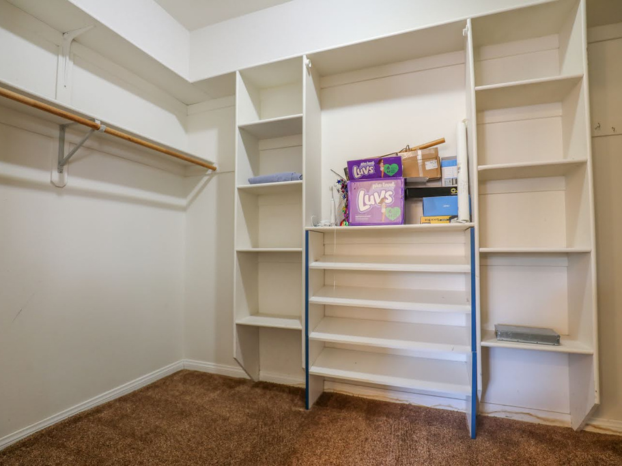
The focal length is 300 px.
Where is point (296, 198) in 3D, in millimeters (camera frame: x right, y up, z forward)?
(-103, 250, 2163)

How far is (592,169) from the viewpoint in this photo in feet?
4.71

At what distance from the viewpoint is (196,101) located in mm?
2503

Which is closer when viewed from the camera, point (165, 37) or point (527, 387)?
point (527, 387)

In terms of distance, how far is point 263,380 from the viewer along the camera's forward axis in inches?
87.1

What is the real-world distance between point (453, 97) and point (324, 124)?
33.0 inches

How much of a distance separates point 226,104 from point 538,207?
2.30m

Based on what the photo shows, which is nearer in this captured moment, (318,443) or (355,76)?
(318,443)

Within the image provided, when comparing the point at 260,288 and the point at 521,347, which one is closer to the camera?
the point at 521,347

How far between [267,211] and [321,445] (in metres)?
1.50

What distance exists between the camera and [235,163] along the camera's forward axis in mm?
2043

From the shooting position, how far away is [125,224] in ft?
6.69

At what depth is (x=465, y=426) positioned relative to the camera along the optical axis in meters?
1.59

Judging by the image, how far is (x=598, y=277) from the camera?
1.59 meters

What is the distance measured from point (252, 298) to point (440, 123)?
1728 millimetres

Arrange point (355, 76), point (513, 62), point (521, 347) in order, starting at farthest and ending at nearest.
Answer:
1. point (355, 76)
2. point (513, 62)
3. point (521, 347)

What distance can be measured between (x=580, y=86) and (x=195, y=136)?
2538 millimetres

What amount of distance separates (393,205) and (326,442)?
128 centimetres

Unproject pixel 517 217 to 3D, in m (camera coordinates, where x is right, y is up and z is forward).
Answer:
(1.19, 0.09, 1.69)

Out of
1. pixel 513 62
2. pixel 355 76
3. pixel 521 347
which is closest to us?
pixel 521 347

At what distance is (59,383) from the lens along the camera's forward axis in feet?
5.44

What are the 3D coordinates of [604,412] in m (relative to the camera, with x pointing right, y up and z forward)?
(1.56, -0.95, 1.55)

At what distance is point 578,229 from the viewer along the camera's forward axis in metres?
1.47
